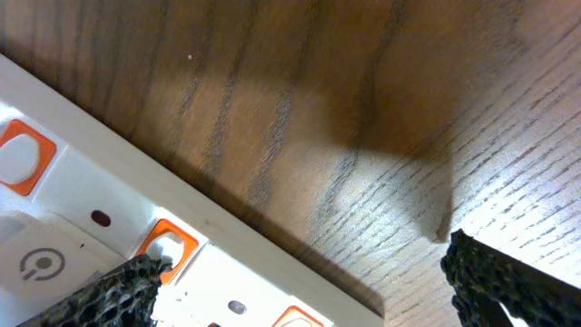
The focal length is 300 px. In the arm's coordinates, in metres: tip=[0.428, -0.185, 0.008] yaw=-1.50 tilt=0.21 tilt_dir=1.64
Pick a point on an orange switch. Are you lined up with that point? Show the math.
Orange switch: at (164, 227)
Where the gripper would land: (297, 235)
Error right in the picture ≈ -0.040 m
Error up in the picture ≈ 0.011 m
Picture right, in the arm's axes = (cos(yaw), sin(yaw)) = (cos(-1.50), sin(-1.50)) = (0.071, -0.997)
Picture up, in the arm's axes = (-sin(yaw), cos(yaw)) = (0.997, 0.071)
Move = error right × picture right + error up × picture up = -0.040 × (0.071, -0.997) + 0.011 × (0.997, 0.071) = (0.008, 0.041) m
Target = tip + move = (0.428, -0.185) + (0.008, 0.041) = (0.436, -0.144) m
Distance to move = √(0.008² + 0.041²) = 0.042 m
Lined up (within 0.02 m)? 0.042 ≥ 0.02, so no
